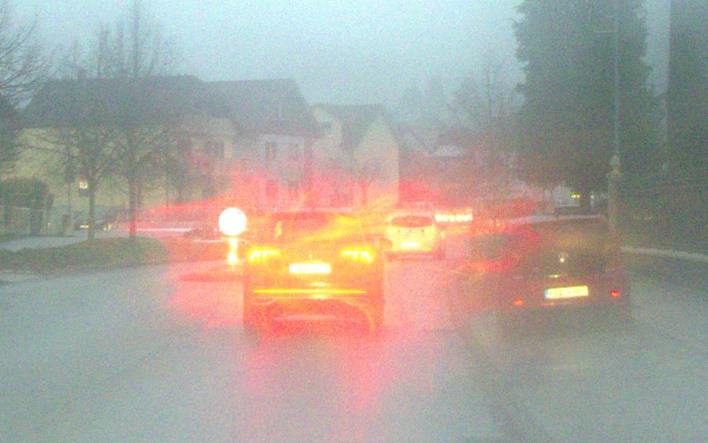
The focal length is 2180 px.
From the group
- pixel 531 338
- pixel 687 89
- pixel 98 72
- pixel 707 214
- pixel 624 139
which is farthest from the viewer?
pixel 98 72

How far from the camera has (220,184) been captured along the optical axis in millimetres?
48302

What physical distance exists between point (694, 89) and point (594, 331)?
73.5 feet

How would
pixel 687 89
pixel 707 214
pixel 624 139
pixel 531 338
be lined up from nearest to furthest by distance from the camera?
pixel 531 338
pixel 707 214
pixel 687 89
pixel 624 139

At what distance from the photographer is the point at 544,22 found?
60.5 m

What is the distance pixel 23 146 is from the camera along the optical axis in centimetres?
4706

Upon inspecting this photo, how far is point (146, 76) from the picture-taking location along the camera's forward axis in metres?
70.2

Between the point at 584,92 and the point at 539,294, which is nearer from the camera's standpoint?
the point at 539,294

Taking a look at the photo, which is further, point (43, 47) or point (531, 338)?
point (43, 47)

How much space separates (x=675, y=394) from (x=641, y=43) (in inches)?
1616

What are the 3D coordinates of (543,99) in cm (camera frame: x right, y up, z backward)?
(537, 346, -6221)

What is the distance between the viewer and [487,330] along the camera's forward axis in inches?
1048

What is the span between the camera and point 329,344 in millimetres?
27451

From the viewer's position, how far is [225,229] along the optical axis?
48289 mm

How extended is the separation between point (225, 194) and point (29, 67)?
16.8ft

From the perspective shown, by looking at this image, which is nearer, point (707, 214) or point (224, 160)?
point (707, 214)

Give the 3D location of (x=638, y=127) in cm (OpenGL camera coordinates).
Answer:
(770, 254, -5943)

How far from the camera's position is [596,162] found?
194 feet

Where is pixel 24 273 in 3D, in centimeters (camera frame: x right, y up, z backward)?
(-822, -128, -5427)

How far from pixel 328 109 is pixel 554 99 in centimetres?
1338

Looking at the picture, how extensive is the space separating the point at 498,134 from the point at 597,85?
4058 mm

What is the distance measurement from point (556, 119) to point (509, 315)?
111ft

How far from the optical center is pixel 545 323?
2657 centimetres
